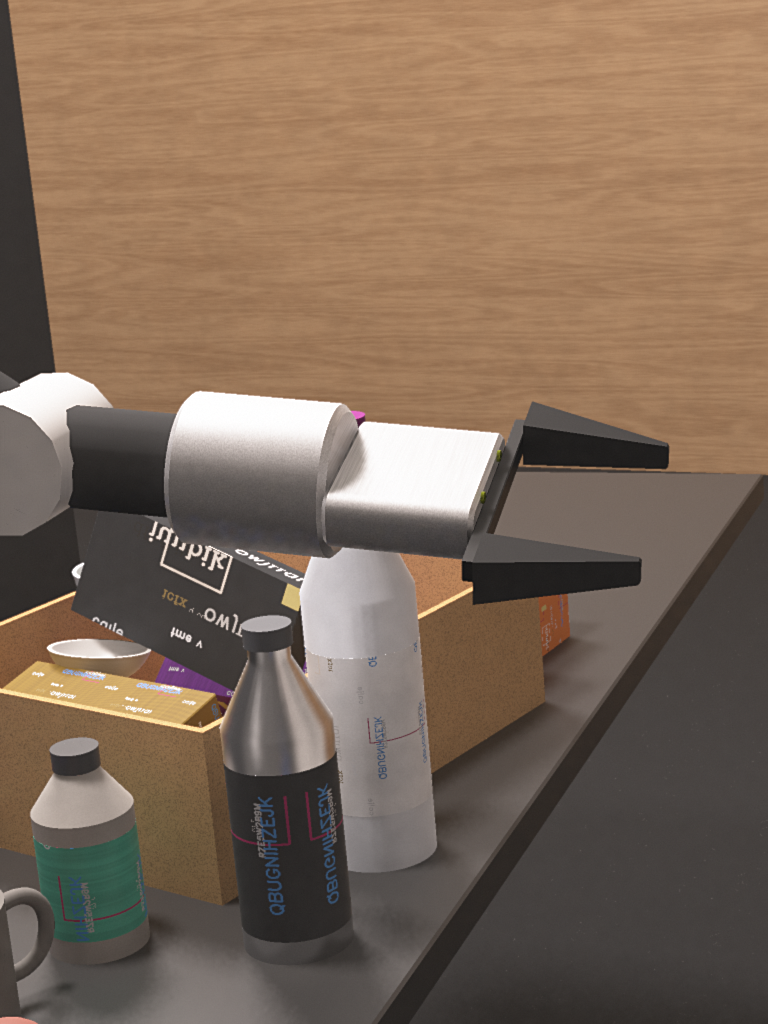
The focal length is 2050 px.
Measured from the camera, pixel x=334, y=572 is 1.31 m away.
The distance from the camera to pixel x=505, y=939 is 2.70 m.
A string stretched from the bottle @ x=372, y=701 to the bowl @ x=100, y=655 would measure 0.30 m.
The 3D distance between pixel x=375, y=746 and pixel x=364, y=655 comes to 0.06 m.
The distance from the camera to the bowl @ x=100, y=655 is 1.54 m.
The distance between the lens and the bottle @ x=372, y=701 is 1.32 m.
